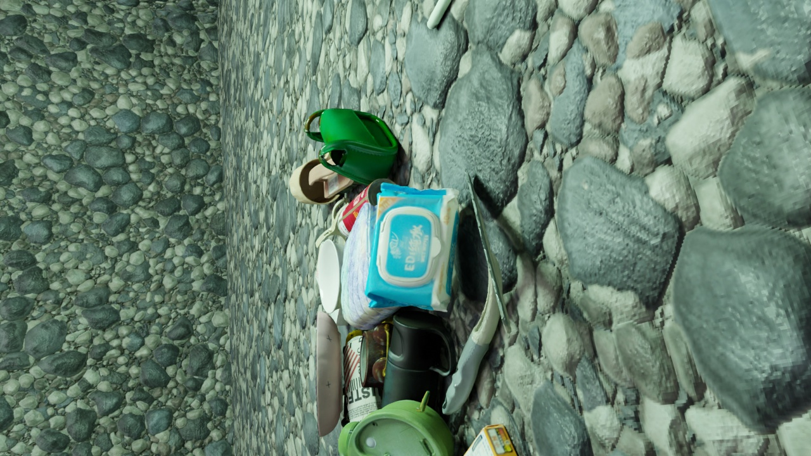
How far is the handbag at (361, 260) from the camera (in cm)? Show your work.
Edges: (362, 205), (387, 317)
True size ≈ 15.1 cm
Apparent size = √((387 − 362)² + (317 − 205)²) = 115 px
Focal length ≈ 580 px
Distance = focal length × true size ÷ apparent size = 580 × 15.1 ÷ 115 = 76.2 cm
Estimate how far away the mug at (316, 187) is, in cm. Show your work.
Edges: (291, 193), (337, 193)
True size ≈ 8.7 cm
Apparent size = 337 − 291 = 46 px
Distance = focal length × true size ÷ apparent size = 580 × 8.7 ÷ 46 = 109.7 cm
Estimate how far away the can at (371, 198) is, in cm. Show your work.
Edges: (387, 179), (340, 232)
True size ≈ 10.2 cm
Apparent size = √((387 − 340)² + (232 − 179)²) = 71 px
Distance = focal length × true size ÷ apparent size = 580 × 10.2 ÷ 71 = 83.3 cm
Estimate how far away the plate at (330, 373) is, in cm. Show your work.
Edges: (327, 313), (327, 434)
True size ≈ 19.0 cm
Apparent size = 434 − 313 = 121 px
Distance = focal length × true size ÷ apparent size = 580 × 19.0 ÷ 121 = 91.1 cm
